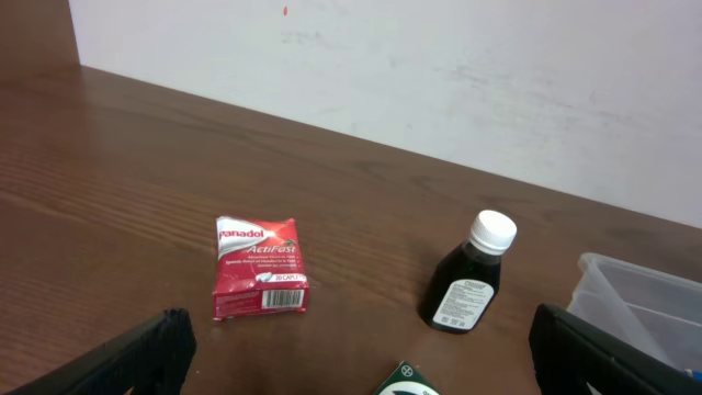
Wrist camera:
Input: Would the bottle at pixel (464, 284) survive a crop that discards everything to the right of the gripper?
A. no
B. yes
Output: A
Input: Hand placement for shoving the bottle at pixel (464, 284) toward the gripper: left or right side of it, from the camera's view?
A. left
B. right
Output: B
